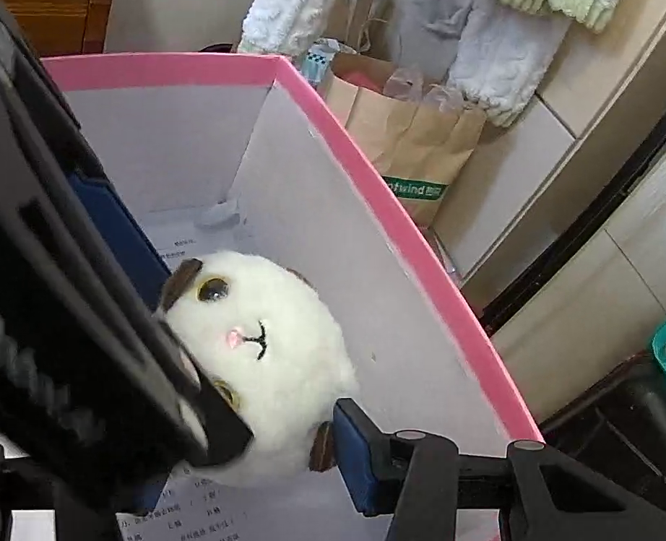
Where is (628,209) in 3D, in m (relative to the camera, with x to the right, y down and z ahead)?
(0.495, -0.104, 0.798)

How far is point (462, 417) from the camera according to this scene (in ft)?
0.556

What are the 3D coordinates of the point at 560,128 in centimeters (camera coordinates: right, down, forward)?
(45.9, -28.1, 98.5)

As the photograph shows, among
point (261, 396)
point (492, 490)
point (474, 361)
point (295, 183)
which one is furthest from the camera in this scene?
point (295, 183)

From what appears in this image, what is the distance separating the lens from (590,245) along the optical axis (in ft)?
2.850

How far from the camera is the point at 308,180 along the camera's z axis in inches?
8.75

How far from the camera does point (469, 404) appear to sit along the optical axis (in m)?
0.166

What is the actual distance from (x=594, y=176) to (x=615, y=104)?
0.195m

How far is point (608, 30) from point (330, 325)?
977mm

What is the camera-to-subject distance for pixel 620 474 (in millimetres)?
637

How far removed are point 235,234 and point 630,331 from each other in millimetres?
801

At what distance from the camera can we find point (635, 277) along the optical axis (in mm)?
806

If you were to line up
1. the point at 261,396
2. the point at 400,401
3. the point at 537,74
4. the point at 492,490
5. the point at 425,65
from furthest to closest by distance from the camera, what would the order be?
the point at 425,65, the point at 537,74, the point at 400,401, the point at 261,396, the point at 492,490

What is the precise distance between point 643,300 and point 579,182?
1.116 feet

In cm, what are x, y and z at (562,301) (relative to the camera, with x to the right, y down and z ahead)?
(42.7, 5.3, 93.5)

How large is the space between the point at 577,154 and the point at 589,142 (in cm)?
3.7

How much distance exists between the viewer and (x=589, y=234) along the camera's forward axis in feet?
2.832

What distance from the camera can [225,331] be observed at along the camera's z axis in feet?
0.454

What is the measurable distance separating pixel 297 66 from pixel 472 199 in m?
0.536

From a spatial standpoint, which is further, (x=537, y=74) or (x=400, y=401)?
(x=537, y=74)

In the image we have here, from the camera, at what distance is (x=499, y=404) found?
160 mm

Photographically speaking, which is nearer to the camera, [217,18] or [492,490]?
[492,490]

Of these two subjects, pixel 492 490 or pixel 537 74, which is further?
pixel 537 74
